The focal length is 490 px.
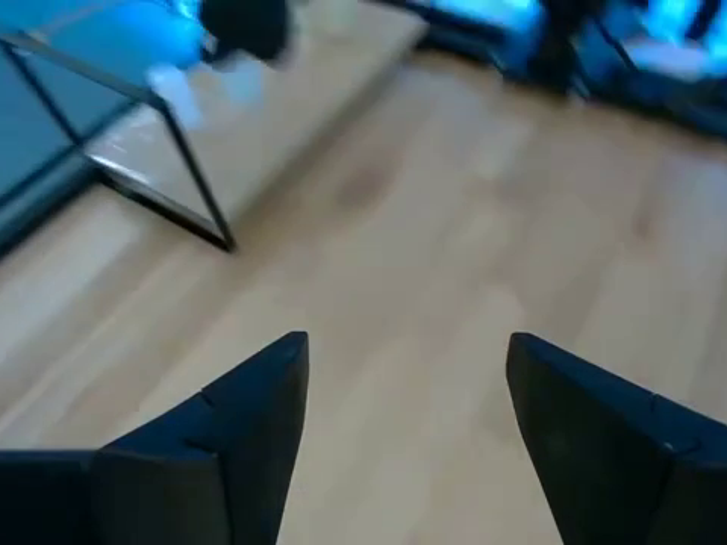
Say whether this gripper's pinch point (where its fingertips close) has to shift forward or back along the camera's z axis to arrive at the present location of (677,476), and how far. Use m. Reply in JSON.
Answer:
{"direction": "back", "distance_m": 0.054}

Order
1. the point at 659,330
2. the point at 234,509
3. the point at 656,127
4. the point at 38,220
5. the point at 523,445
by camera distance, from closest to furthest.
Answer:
1. the point at 234,509
2. the point at 523,445
3. the point at 659,330
4. the point at 38,220
5. the point at 656,127

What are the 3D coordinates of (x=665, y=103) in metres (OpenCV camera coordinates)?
(0.342, -0.191, 0.552)

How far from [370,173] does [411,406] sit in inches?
10.51

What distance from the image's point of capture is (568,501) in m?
0.080

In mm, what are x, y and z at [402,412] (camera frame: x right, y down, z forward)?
(31, 113, 393)

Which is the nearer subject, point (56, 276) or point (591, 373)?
point (591, 373)

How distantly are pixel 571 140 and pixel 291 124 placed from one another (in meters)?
0.320

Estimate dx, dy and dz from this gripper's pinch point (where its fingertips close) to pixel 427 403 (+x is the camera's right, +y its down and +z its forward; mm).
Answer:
(42, 86, 288)

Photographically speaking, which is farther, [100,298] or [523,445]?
[100,298]

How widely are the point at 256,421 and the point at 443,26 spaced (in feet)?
2.320

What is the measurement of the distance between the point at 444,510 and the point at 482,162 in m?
0.362

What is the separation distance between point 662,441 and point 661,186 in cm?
54.6

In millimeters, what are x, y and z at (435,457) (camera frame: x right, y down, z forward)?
(55, 142, 372)

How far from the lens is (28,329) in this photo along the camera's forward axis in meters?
0.452

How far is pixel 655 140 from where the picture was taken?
1.832 ft

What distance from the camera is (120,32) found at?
7.553ft

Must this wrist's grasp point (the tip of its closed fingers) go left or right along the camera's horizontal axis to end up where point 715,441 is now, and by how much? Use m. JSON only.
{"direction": "right", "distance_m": 0.035}

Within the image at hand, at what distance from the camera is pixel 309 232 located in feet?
1.651

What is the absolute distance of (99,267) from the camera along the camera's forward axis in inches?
19.29

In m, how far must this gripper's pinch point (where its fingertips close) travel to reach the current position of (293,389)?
0.027

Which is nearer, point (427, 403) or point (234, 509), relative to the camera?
point (234, 509)

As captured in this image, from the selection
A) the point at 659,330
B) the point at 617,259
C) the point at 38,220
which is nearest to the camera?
the point at 659,330

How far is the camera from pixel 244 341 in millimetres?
436

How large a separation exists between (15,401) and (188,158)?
0.846ft

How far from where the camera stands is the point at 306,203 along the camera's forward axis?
1.723 ft

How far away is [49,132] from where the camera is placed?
1.946 m
